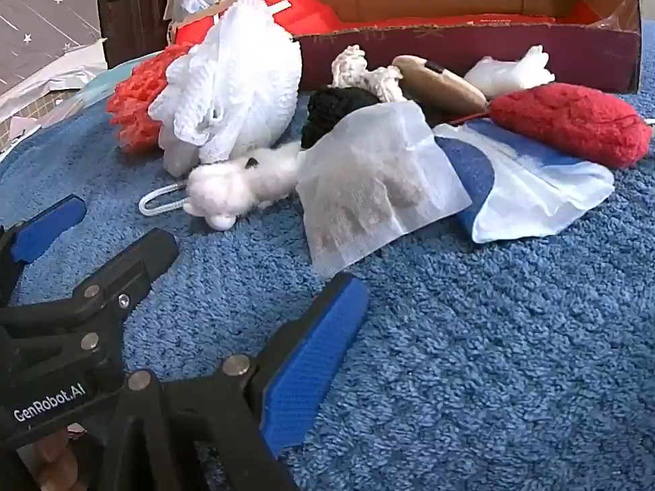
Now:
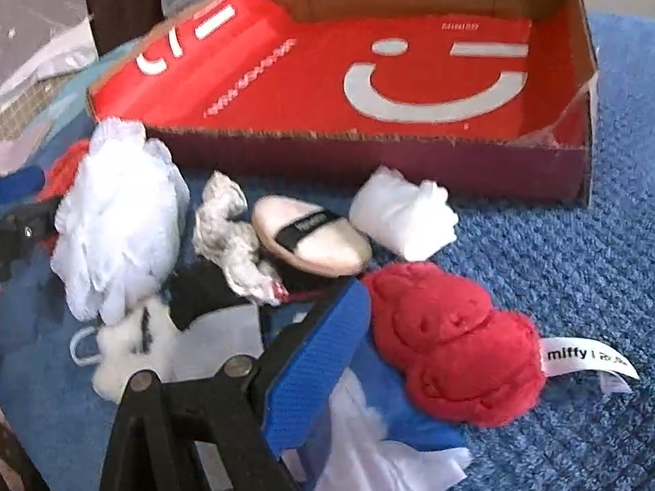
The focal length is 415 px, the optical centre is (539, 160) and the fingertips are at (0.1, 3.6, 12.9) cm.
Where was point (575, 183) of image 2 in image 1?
[628, 71]
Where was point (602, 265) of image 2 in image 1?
out of view
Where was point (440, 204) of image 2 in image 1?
[543, 64]
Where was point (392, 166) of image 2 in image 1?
[494, 56]
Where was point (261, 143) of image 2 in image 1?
[382, 37]
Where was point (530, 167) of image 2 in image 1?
[599, 52]
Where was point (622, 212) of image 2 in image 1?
out of view
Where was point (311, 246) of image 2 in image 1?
[451, 75]
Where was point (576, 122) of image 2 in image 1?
[630, 13]
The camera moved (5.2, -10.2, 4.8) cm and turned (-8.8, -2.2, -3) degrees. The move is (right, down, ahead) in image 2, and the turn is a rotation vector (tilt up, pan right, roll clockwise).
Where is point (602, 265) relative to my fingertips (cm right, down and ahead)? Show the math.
Same point in image 1: out of view, so can't triangulate
Estimated depth ≈ 17.1 cm
Right of the camera = (x - centre x) · depth / focal length = (602 - 539) · 17.1 / 415 = 2.6 cm
Down from the camera = (y - centre y) · depth / focal length = (265 - 160) · 17.1 / 415 = 4.3 cm
Offset = (right, down, depth) - fingertips = (2.6, 4.3, 17.1) - (0.1, 3.6, 12.9) = (2.5, 0.7, 4.2) cm
If I closed now, would that point be between the fingertips? no
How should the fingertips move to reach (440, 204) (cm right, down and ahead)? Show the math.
Same point in image 1: (543, 64)
Lens distortion: small
Corrected for the turn = (543, 64) rotated by (8.8, 2.2, 3) degrees = (567, -6)
Disparity in y = -6 - 204 = -210 px
Pixels from centre = -6 - 160 = -166 px
Depth = (focal length · move down - pixels from centre · move ahead) / disparity = (415 · (-10.2) - (-166) · 4.8) / (-210) = (-4233 - (-796.8)) / (-210) = -3436.2 / (-210) = 16.4 cm
Right of the camera = (x - centre x) · depth / focal length = (440 - 539) · 16.4 / 415 = -3.9 cm
Down from the camera = (y - centre y) · depth / focal length = (204 - 160) · 16.4 / 415 = 1.7 cm
Offset = (right, down, depth) - fingertips = (-3.9, 1.7, 16.4) - (0.1, 3.6, 12.9) = (-4.0, -1.9, 3.5) cm
If I closed now, would that point be between the fingertips? no
